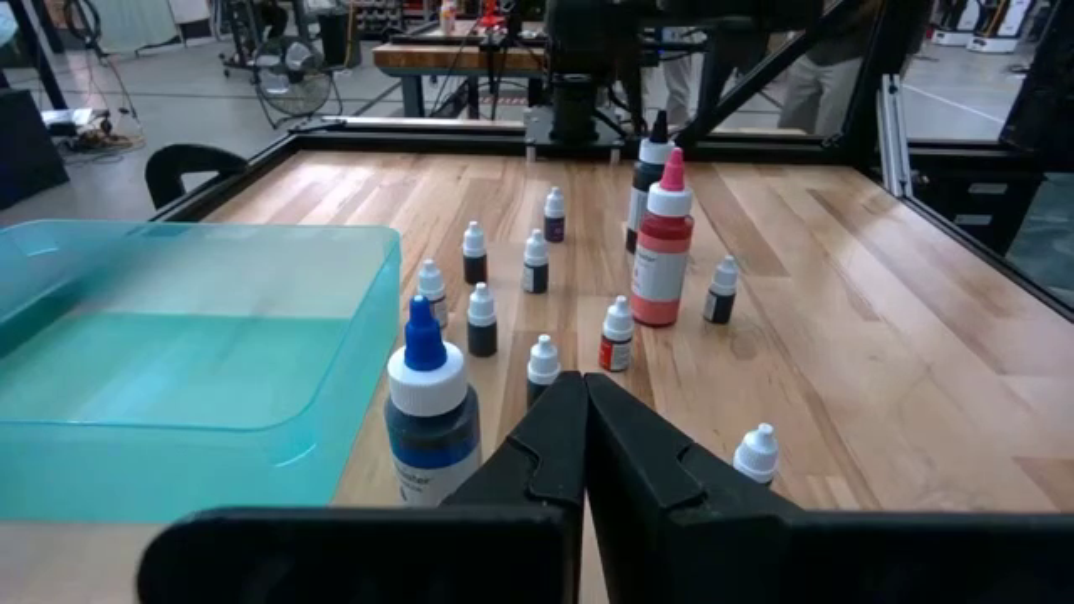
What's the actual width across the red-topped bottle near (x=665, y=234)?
32 millimeters

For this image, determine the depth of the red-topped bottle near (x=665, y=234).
346 millimeters

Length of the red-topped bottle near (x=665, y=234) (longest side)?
118 millimeters

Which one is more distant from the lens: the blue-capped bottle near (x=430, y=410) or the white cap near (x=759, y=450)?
the white cap

